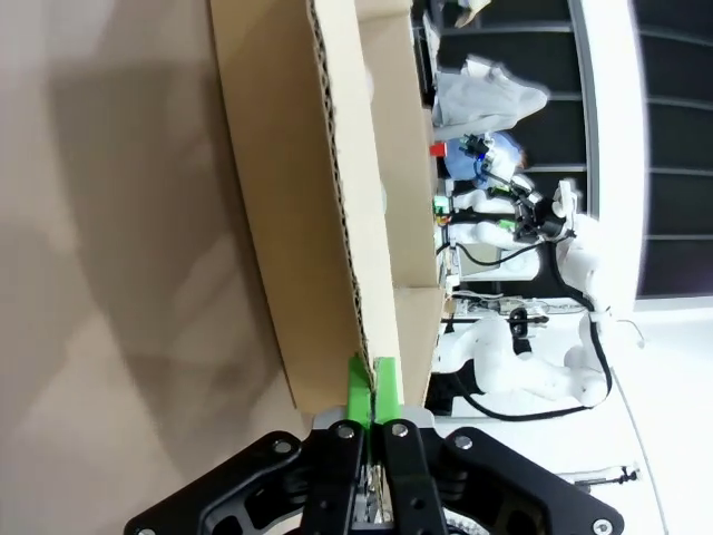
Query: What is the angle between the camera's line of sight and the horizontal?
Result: ~17°
